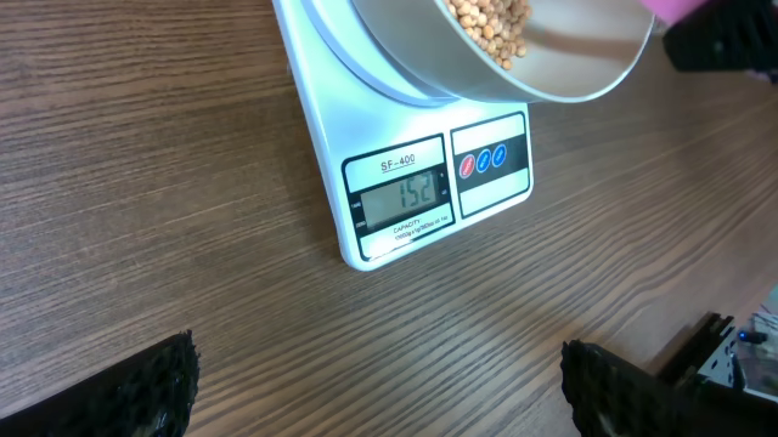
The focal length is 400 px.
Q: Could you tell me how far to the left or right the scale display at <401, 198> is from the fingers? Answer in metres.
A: Right by 0.007 meters
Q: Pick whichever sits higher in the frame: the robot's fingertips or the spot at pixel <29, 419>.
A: The robot's fingertips
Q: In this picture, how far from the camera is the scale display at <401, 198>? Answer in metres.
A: 0.214 meters
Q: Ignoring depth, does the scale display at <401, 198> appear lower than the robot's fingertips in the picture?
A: No
